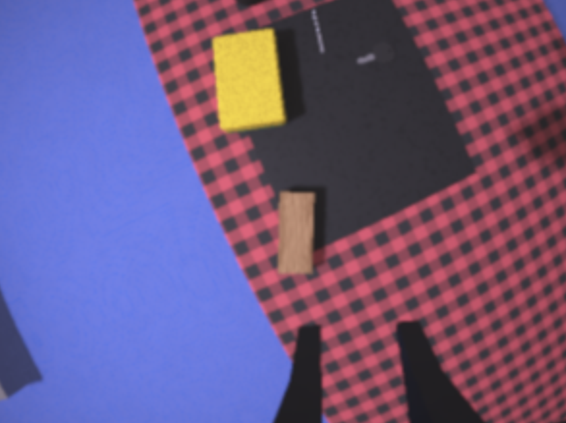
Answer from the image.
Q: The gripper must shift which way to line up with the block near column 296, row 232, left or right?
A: For the block near column 296, row 232, it's left.
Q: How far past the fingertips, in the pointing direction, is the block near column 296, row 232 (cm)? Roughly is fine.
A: That'd be 24 cm.
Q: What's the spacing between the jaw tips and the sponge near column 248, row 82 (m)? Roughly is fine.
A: About 0.31 m from the sponge near column 248, row 82.
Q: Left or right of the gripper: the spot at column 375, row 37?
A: Right, no doubt.
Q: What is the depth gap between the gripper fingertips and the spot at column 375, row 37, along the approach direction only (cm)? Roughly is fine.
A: 36 cm.
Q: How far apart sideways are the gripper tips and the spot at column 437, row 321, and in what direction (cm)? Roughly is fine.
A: Roughly 12 cm right for the spot at column 437, row 321.
